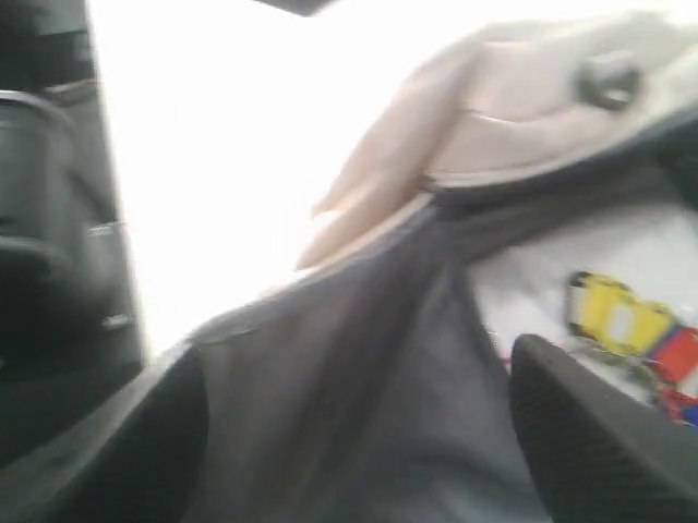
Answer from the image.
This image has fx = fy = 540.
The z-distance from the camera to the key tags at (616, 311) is 35.3 cm.
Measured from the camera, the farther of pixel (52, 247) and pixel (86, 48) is pixel (86, 48).
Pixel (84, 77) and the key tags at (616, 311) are 47.6 cm apart.
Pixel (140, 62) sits 47.5 cm from the camera.
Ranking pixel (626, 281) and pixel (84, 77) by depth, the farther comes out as pixel (84, 77).
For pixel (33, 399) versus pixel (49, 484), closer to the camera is pixel (49, 484).
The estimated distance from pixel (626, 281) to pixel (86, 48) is 49.9 cm.
